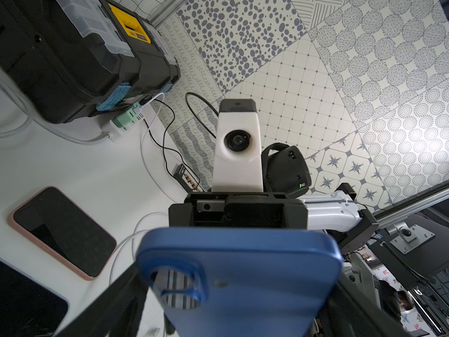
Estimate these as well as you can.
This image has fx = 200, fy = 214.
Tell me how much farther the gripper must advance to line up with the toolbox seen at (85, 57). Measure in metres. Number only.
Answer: 0.300
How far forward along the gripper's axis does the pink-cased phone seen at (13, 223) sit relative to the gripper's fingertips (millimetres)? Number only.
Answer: 136
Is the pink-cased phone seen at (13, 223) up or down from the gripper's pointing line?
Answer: down
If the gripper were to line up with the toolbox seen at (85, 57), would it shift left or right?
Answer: left
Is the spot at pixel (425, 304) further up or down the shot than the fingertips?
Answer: down
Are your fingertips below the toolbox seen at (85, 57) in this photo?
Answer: yes
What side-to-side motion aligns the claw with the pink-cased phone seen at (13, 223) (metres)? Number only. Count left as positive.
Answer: +0.294
